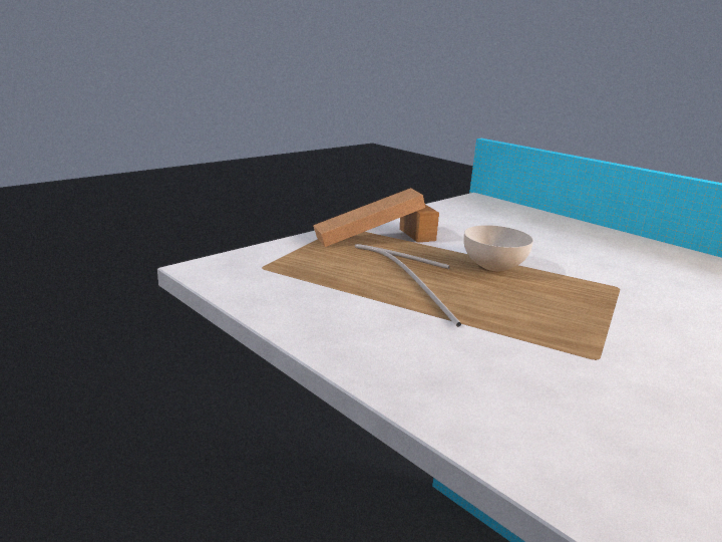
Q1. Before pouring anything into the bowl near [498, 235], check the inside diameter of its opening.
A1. 102 mm

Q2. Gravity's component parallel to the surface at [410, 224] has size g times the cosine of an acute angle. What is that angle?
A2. 0 degrees

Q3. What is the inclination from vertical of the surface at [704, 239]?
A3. 0 degrees

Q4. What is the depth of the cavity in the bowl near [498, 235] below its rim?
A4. 47 mm

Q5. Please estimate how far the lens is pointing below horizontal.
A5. 22 degrees

